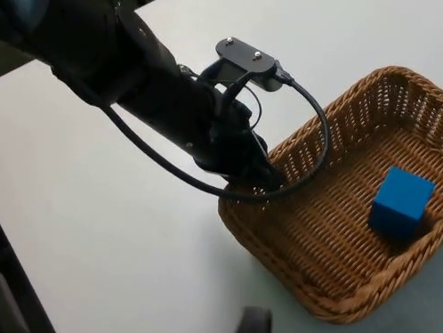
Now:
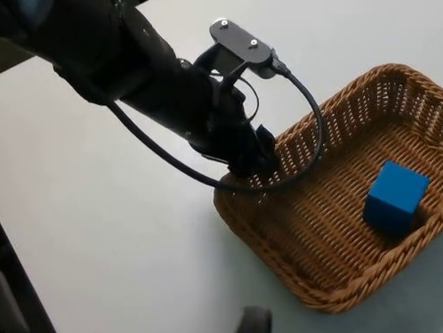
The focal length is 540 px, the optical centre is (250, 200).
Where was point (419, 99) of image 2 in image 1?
[420, 101]
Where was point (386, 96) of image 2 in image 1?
[387, 99]
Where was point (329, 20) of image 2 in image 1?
[329, 21]
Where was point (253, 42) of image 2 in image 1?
[257, 54]
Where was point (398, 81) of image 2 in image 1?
[400, 84]
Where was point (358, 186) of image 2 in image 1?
[362, 191]
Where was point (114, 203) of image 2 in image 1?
[117, 210]
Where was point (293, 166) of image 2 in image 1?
[295, 172]
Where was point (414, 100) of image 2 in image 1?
[416, 102]
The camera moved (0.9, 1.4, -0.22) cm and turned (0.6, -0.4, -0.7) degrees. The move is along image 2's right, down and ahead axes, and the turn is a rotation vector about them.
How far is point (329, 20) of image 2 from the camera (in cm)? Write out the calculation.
Same point in image 1: (329, 21)
Lens distortion: small
Without the rotation = (329, 21) rotated by (-0.6, 0.4, 0.7) degrees = (335, 28)
Shift in y = 28 - 20 = 8 px, too small to triangulate
Depth by eye ~ 80.6 cm
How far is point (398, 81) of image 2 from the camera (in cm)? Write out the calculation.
Same point in image 1: (400, 84)
Lens distortion: small
Without the rotation = (400, 84) rotated by (-0.6, 0.4, 0.7) degrees = (405, 92)
Shift in y = 92 - 81 = 11 px
Pixels from centre = 92 - 200 = -108 px
Depth = (focal length * move down - pixels from centre * move ahead) / shift = (540 * 1.4 - (-108) * (-0.22)) / 11 = (756 - 23.76) / 11 = 732.24 / 11 = 66.6 cm
